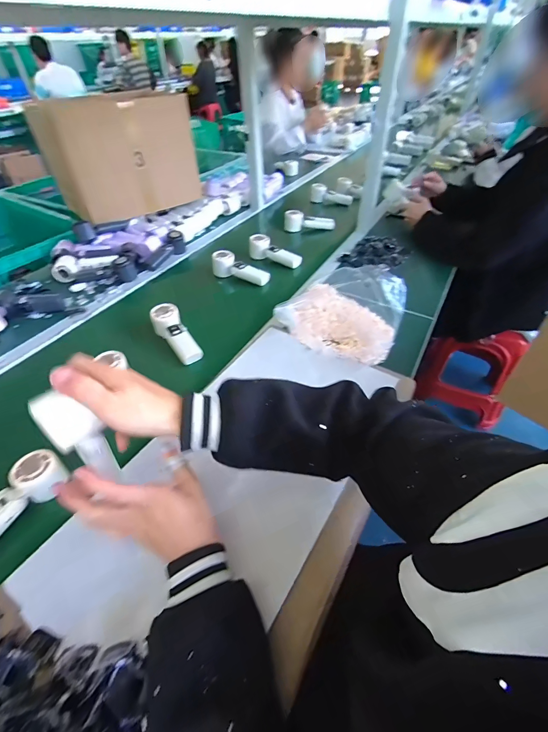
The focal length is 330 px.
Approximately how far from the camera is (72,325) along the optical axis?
0.79 meters

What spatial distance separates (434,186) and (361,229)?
25.7cm

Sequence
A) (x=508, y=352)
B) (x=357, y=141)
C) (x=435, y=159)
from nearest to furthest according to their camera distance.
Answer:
(x=508, y=352)
(x=435, y=159)
(x=357, y=141)

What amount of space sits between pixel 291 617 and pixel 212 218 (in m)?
1.16

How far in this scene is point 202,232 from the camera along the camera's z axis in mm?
1119

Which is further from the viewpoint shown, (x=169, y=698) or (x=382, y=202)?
(x=382, y=202)

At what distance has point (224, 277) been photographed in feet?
3.05

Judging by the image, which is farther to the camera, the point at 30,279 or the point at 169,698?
the point at 30,279

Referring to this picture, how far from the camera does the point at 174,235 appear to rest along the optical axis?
0.99 meters

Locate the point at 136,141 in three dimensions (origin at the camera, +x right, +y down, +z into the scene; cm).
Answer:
(-41.7, -67.8, 98.8)

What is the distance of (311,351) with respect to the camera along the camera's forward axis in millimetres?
673

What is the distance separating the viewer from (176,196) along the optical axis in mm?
1145

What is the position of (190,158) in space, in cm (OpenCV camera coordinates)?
(-28.1, -69.4, 109.5)

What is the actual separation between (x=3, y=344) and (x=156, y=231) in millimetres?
526

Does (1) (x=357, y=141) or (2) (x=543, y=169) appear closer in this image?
(2) (x=543, y=169)

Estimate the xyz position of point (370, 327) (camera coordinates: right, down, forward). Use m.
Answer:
(0.209, -0.083, 0.709)

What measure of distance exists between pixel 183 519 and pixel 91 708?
0.18 meters

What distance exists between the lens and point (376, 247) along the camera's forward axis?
101.6 cm

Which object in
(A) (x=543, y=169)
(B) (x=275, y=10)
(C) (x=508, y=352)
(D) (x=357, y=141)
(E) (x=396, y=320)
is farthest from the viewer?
(D) (x=357, y=141)

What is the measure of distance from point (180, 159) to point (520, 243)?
108.0cm

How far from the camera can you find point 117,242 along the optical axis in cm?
102.8

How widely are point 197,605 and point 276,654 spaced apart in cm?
9.6

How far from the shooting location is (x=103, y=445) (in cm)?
36.1
